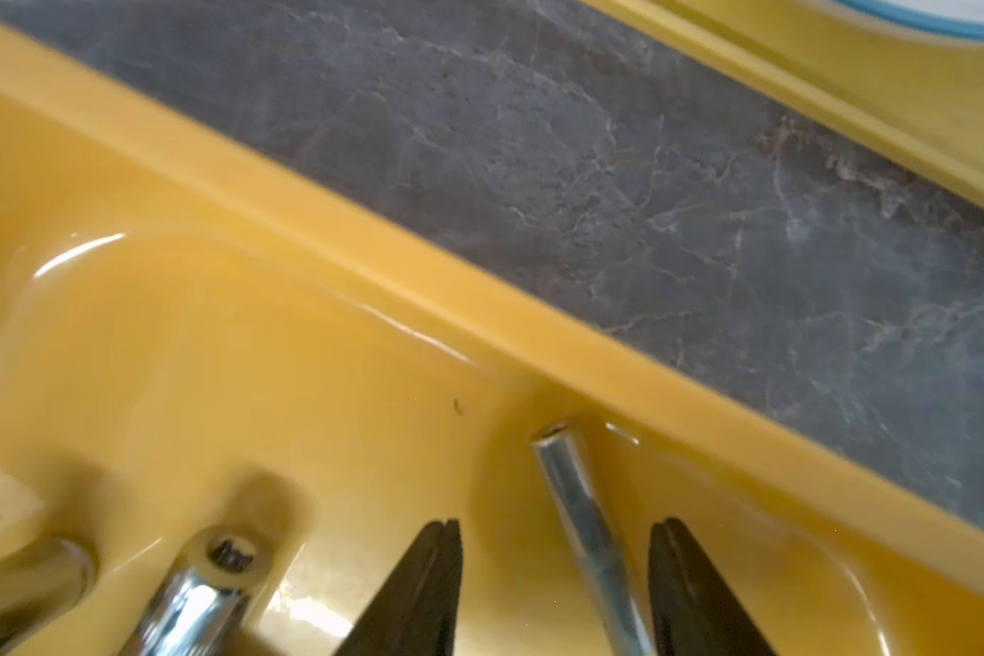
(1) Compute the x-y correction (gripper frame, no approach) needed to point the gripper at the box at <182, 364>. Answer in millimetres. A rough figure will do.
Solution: left 82 / up 24
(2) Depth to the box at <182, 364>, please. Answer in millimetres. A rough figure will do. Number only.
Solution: 104
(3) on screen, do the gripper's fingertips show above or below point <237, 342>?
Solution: below
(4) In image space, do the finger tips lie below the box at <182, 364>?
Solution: yes
